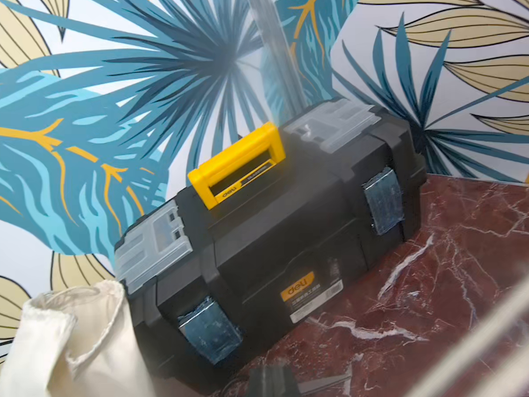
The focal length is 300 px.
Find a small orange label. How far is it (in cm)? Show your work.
Pixel: (307, 280)
Edge pixels: (282, 298), (314, 275)
Size in the image = sqrt((314 - 282)**2 + (298 - 275)**2) = 39 px
Real size ~ 4.9 cm
Distance = focal length * real size / size in the image = 300 * 4.9 / 39 = 37.7 cm
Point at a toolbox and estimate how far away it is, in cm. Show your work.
Pixel: (289, 213)
Edge pixels: (135, 334), (406, 123)
Size in the image = sqrt((406 - 135)**2 + (334 - 123)**2) = 343 px
Real size ~ 38.1 cm
Distance = focal length * real size / size in the image = 300 * 38.1 / 343 = 33.3 cm
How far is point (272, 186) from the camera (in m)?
0.365
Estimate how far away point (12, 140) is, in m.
0.391
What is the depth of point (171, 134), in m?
0.536
